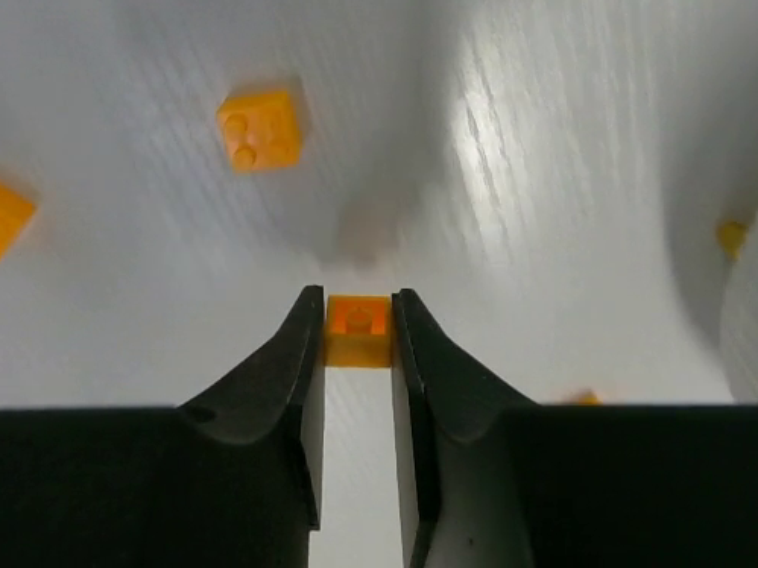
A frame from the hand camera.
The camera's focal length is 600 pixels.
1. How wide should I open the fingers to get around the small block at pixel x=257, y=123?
1.8 cm.
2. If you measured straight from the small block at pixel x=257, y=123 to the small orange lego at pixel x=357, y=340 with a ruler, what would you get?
5.4 cm.
